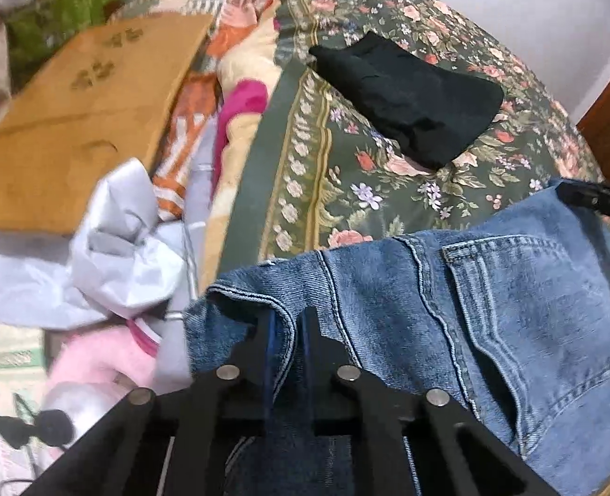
[INFO] floral bedspread position in the image: (335,177)
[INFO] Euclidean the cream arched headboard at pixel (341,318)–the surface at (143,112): cream arched headboard not visible
[INFO] the wooden board at pixel (77,121) z-depth: 25.2 centimetres
